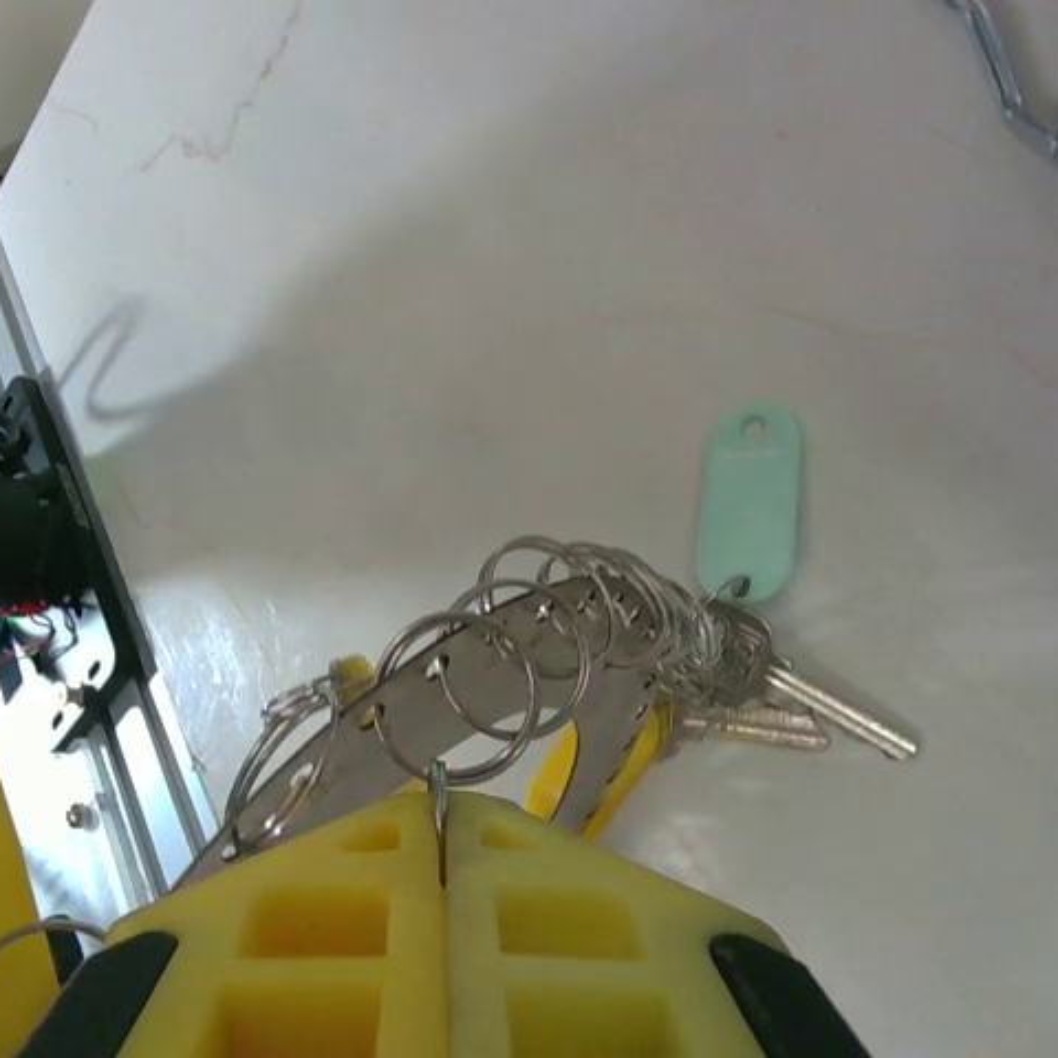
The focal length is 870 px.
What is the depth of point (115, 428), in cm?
40.1
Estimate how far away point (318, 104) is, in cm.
33.6
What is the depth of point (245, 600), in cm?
31.9
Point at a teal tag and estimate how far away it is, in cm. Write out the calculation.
Position in the image: (752, 474)
Edge pixels: (742, 600), (758, 407)
Apparent size = √((758 - 742)² + (600 - 407)²) = 194 px
Physical size ≈ 4.6 cm
Distance from the camera = focal length · physical size / apparent size = 870 · 4.6 / 194 = 20.6 cm
